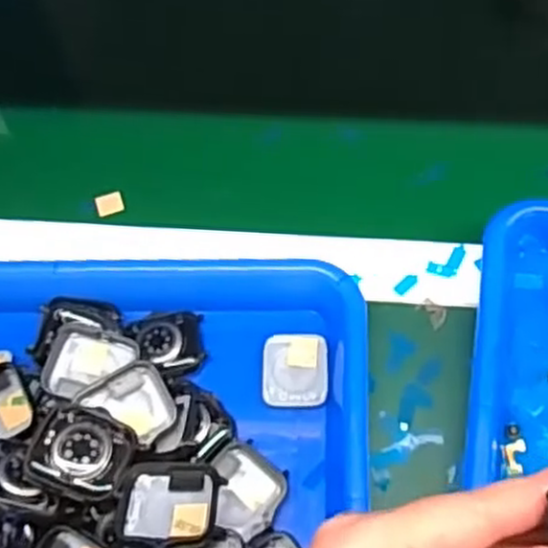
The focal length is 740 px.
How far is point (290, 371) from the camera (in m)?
0.383
